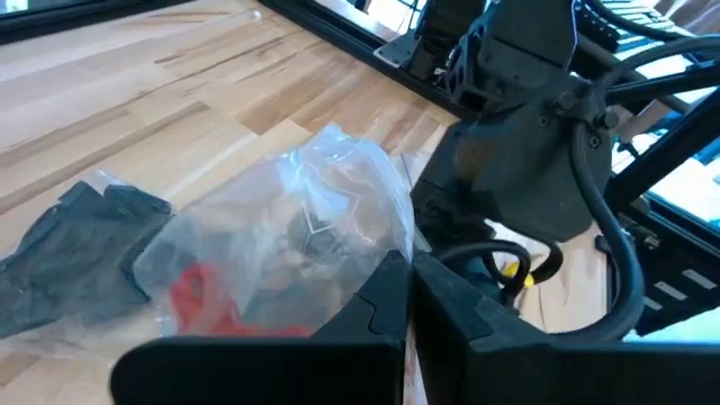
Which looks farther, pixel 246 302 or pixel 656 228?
pixel 656 228

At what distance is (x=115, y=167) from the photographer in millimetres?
339

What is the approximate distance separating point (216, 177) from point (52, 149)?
5.67 inches

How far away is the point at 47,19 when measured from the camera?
42.5 cm

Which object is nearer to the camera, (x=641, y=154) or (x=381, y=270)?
(x=381, y=270)

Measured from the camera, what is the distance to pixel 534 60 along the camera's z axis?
210mm

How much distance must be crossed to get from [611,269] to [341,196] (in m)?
0.48

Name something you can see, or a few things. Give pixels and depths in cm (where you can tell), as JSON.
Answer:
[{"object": "clear plastic bag", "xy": [304, 225]}, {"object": "dark grey bag", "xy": [68, 249], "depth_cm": 23.6}]

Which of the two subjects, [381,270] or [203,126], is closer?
[381,270]

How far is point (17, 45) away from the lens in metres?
0.40

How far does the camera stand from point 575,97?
6.86 inches

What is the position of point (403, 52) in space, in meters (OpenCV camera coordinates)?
(0.068, -0.262, 0.621)

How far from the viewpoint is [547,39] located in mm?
209

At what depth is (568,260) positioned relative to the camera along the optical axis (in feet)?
1.48

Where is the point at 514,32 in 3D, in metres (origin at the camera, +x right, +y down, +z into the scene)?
(0.088, -0.101, 0.211)

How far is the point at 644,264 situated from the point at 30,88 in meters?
0.84

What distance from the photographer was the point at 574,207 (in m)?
0.18

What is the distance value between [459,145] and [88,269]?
9.88 inches
